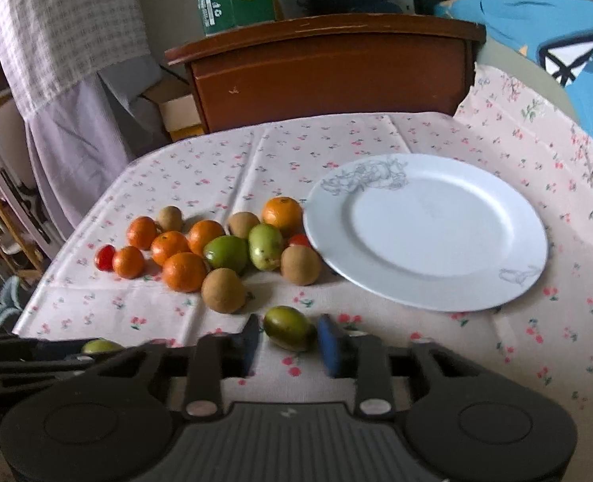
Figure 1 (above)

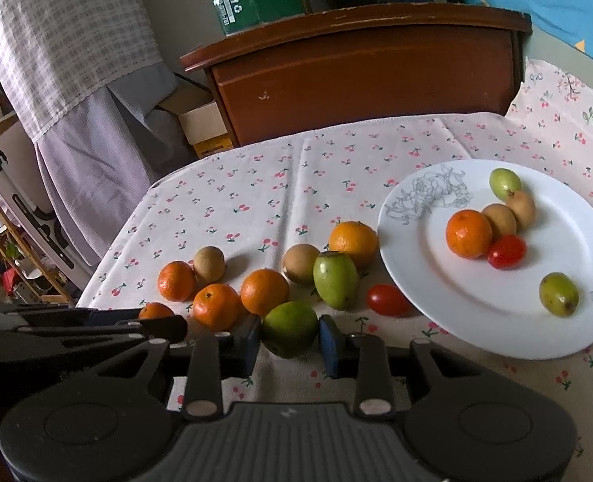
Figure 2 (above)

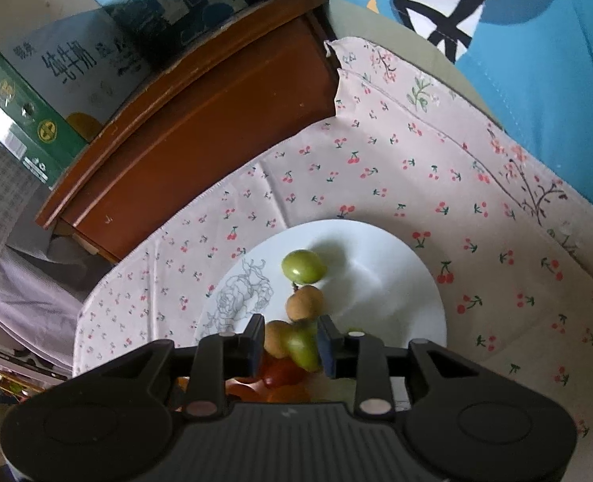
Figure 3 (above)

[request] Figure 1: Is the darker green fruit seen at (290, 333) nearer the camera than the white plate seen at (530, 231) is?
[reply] yes
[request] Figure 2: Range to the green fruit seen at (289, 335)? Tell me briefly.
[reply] Maybe 5.2 inches.
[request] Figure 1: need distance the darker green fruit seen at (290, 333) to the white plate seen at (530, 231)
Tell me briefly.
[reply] About 8.0 inches.
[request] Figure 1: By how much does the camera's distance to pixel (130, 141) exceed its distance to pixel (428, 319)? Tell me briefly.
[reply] Estimated 15.6 inches.
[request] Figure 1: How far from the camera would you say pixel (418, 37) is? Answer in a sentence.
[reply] The camera is 13.1 inches from pixel (418, 37).
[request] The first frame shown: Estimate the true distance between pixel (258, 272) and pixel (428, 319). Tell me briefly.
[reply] Roughly 4.8 inches in a straight line.
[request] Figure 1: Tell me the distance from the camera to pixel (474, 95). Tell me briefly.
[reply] About 13.9 inches from the camera.
